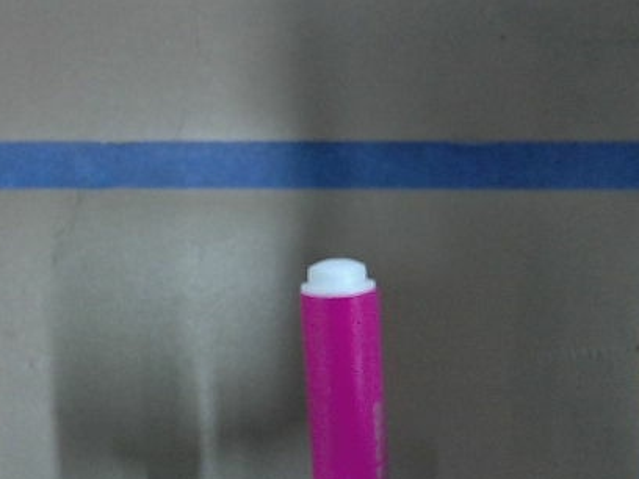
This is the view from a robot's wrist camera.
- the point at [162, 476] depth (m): 0.158
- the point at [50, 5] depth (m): 0.149
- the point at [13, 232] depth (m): 0.152
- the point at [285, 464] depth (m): 0.158
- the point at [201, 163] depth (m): 0.152
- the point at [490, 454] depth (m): 0.159
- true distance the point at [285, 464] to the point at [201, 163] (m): 0.068
